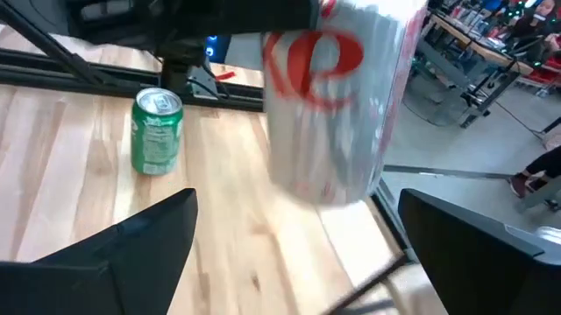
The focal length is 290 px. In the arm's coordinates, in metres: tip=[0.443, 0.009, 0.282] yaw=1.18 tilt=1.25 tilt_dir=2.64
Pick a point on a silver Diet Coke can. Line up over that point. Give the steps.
Silver Diet Coke can: pixel (337, 66)
Spot straight below the gripper: below the picture
Error right in the picture ≈ -0.003 m
Error up in the picture ≈ 0.027 m
Picture right, in the arm's axes = (cos(yaw), sin(yaw)) = (cos(1.18), sin(1.18)) = (0.381, 0.925)
Picture up, in the arm's axes = (-sin(yaw), cos(yaw)) = (-0.925, 0.381)
Move = error right × picture right + error up × picture up = -0.003 × (0.381, 0.925) + 0.027 × (-0.925, 0.381) = (-0.026, 0.008) m
New position = tip + move = (0.443, 0.009) + (-0.026, 0.008) = (0.417, 0.017) m
Length of the move = √((-0.026)² + 0.008²) = 0.027 m
Lined up before moving (within 0.02 m)? 0.027 ≥ 0.02, so no
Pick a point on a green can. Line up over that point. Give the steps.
Green can: pixel (156, 119)
Spot straight below the gripper: below the picture
Error right in the picture ≈ -0.122 m
Error up in the picture ≈ 0.225 m
Picture right, in the arm's axes = (cos(yaw), sin(yaw)) = (cos(1.18), sin(1.18)) = (0.381, 0.925)
Picture up, in the arm's axes = (-sin(yaw), cos(yaw)) = (-0.925, 0.381)
Move = error right × picture right + error up × picture up = -0.122 × (0.381, 0.925) + 0.225 × (-0.925, 0.381) = (-0.255, -0.027) m
New position = tip + move = (0.443, 0.009) + (-0.255, -0.027) = (0.188, -0.018) m
Length of the move = √((-0.255)² + (-0.027)²) = 0.256 m
Lined up before moving (within 0.02 m)? 0.256 ≥ 0.02, so no
